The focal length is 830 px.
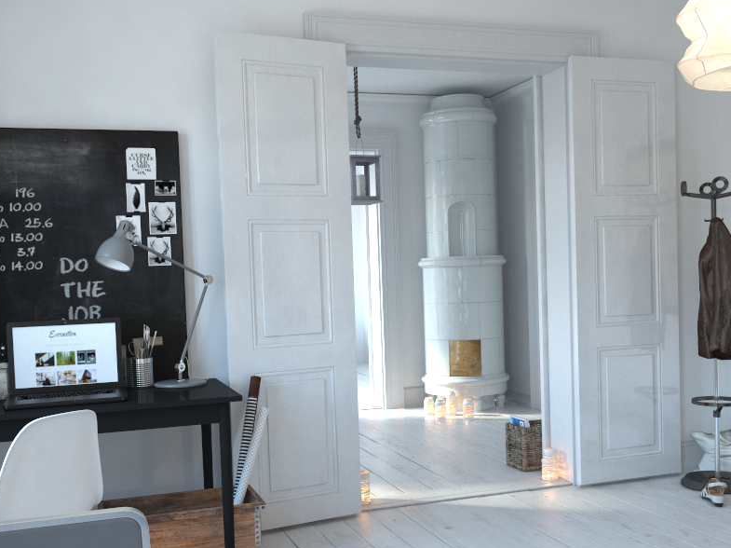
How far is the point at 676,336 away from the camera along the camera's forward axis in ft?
15.5

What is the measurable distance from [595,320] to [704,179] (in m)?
1.13

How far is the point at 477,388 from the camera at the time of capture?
278 inches

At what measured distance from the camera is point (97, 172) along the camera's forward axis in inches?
146

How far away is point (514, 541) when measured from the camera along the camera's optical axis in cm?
365

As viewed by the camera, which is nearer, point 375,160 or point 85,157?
point 85,157

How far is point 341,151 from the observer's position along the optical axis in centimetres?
408

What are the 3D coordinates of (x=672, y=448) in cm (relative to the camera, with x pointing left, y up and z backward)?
(-175, -100, -472)

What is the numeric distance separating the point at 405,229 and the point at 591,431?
11.1ft

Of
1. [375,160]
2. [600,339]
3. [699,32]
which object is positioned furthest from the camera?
[375,160]

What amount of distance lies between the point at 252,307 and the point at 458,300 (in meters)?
3.49

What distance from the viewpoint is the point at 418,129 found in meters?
7.61

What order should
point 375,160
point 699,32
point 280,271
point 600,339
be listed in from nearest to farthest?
point 699,32 < point 280,271 < point 600,339 < point 375,160

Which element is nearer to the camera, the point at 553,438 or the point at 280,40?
the point at 280,40

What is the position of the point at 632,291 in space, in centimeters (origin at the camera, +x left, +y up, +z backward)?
(-149, -10, -463)

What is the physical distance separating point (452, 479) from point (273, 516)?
1.33 metres

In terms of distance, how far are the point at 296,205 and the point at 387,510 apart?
1.62 m

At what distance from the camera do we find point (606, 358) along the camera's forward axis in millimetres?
4573

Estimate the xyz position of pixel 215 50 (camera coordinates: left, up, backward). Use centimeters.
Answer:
(68, 101, -379)

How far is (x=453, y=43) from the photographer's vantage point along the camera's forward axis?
4.34 meters

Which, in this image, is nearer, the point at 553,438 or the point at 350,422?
the point at 350,422

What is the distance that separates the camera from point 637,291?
4645 mm

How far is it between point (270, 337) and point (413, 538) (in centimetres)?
114
